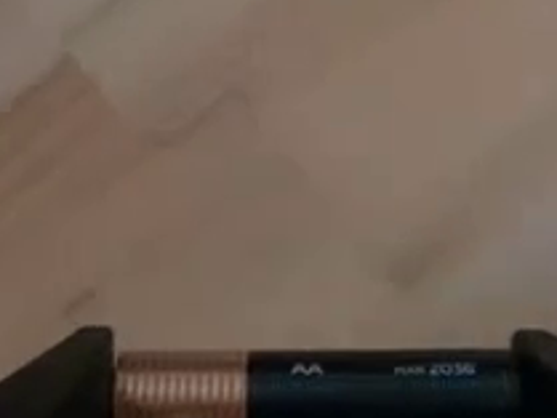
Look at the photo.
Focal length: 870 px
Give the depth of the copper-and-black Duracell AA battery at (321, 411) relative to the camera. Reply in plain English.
The distance between the lens and the copper-and-black Duracell AA battery at (321, 411) is 9.9 cm.

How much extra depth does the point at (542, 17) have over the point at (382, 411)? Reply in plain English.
Along the optical axis, the point at (542, 17) is offset behind the point at (382, 411) by 5.4 cm.

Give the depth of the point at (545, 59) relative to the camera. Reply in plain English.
Relative to the camera, the point at (545, 59) sits at a depth of 15.2 cm.

